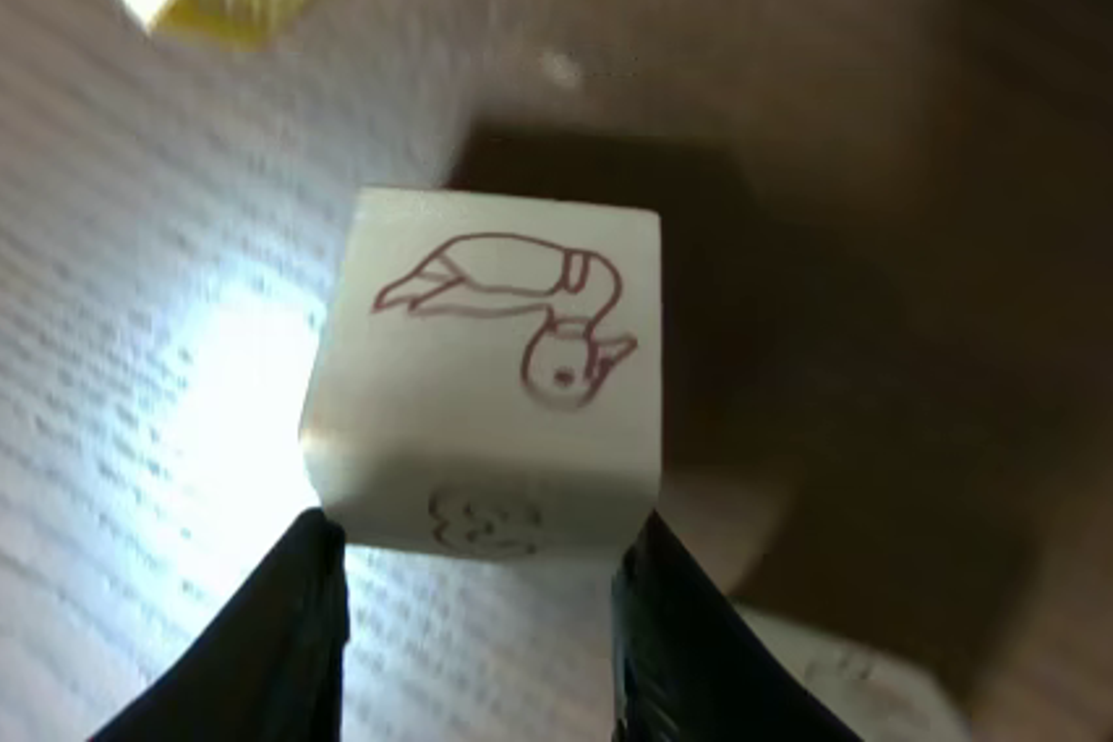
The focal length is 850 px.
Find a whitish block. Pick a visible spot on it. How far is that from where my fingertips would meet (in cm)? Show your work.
Where the fingertips would meet: at (460, 579), depth ≈ 9.5 cm
Whitish block: at (484, 398), depth ≈ 7.6 cm
Forward = object depth − fingertip depth = 7.6 − 9.5 = -1.9 cm
Right of the fingertips ≈ 0.2 cm
Down from the fingertips ≈ -2.3 cm
Distance = √(forward² + right² + down²) = √((-1.9)² + 0.2² + (-2.3)²) = 3.0 cm
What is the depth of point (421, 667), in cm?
11.9
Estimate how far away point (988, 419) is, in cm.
10.3
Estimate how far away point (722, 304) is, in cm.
10.5
